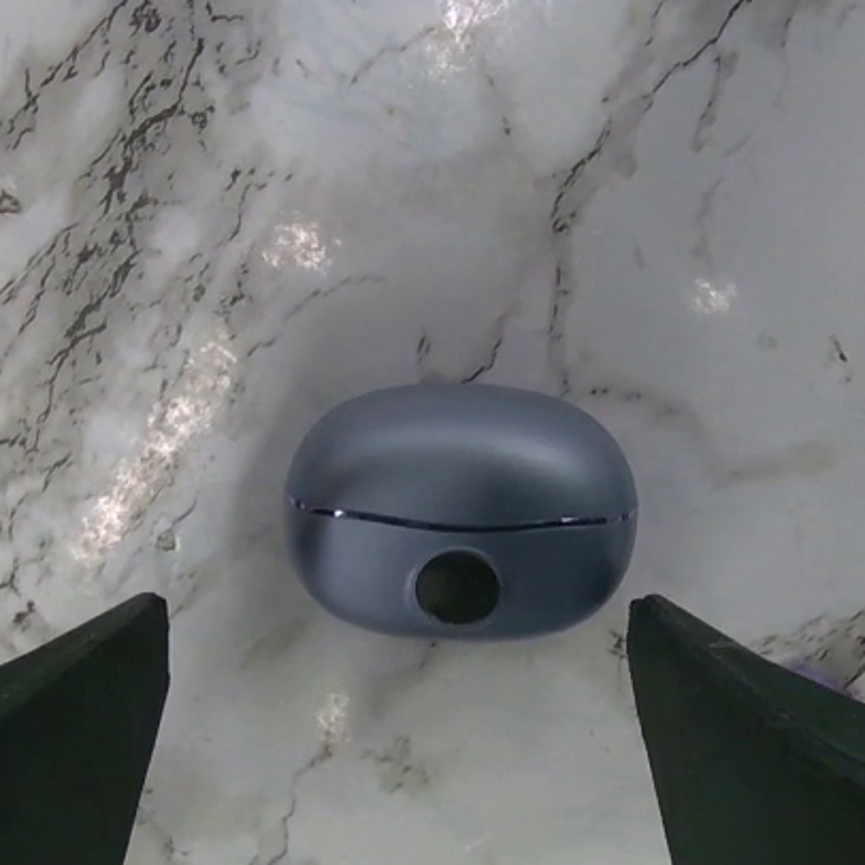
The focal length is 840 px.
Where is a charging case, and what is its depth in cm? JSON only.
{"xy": [454, 508], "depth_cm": 13.9}
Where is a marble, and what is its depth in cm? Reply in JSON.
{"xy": [5, 246], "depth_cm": 15.1}
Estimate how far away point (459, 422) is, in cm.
13.8
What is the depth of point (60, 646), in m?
0.115
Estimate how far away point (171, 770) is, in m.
0.192
